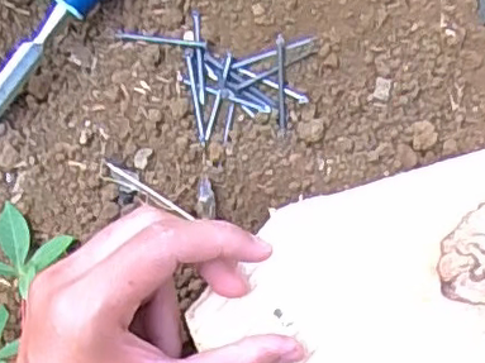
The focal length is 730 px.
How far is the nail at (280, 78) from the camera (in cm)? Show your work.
Endpoints: (280, 34), (282, 133)
Physical span ≈ 5.4 cm
Apparent span = √((282 - 280)² + (133 - 34)²) = 99 px
Depth = focal length × physical span / apparent span = 730 × 5.4 / 99 = 39.8 cm
